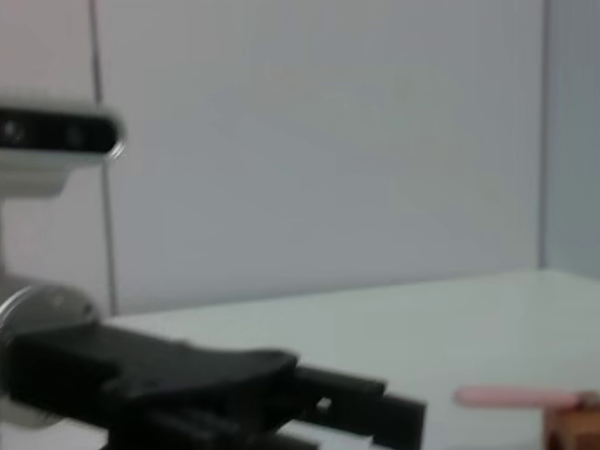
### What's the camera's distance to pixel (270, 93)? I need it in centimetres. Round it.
The camera is 88 centimetres from pixel (270, 93).

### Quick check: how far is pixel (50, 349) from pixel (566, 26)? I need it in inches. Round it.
Estimated: 26 inches.

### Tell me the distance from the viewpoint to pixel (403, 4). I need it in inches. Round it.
35 inches or so.

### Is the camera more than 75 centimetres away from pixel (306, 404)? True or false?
False.

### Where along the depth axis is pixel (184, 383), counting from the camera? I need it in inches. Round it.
14 inches.

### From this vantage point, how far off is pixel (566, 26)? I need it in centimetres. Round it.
Approximately 92 centimetres.

